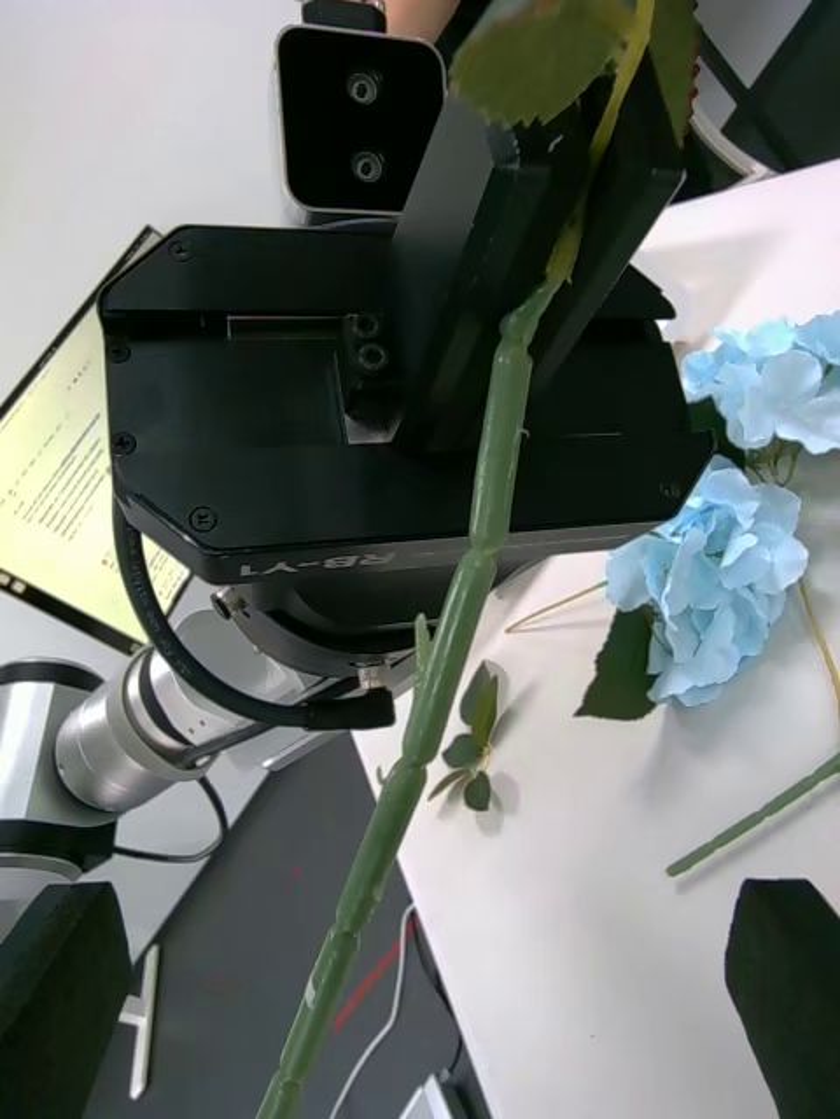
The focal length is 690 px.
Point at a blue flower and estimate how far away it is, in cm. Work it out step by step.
Pixel: (716, 584)
Endpoints: (651, 635), (799, 500)
Span in pixels = √((799 - 651)² + (635 - 500)²) = 200 px
Real span ≈ 12.0 cm
Distance from the camera = focal length · real span / span in pixels = 690 · 12.0 / 200 = 41.4 cm
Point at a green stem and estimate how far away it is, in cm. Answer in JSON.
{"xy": [735, 833], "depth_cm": 36.6}
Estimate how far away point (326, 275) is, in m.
0.131
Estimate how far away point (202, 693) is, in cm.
18.1
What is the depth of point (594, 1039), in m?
0.373
